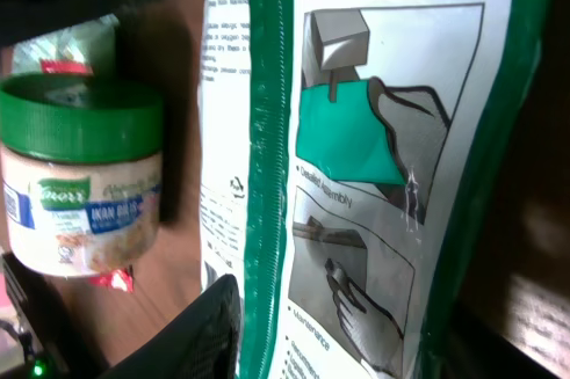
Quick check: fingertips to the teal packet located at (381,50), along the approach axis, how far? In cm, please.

2.1 centimetres from the fingertips.

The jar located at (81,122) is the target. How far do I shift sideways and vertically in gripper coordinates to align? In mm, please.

The in-plane displacement from the gripper axis to the jar located at (81,122) amounts to 98 millimetres to the left and 25 millimetres up.

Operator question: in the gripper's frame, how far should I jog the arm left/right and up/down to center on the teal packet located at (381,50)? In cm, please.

Move 1.5 centimetres to the right and 6.0 centimetres up.

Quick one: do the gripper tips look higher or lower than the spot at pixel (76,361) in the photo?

The gripper tips are higher in the photo.

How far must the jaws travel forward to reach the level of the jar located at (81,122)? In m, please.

About 0.075 metres along the axis.

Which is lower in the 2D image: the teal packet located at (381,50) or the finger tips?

In the 2D image, the finger tips appear lower than the teal packet located at (381,50).

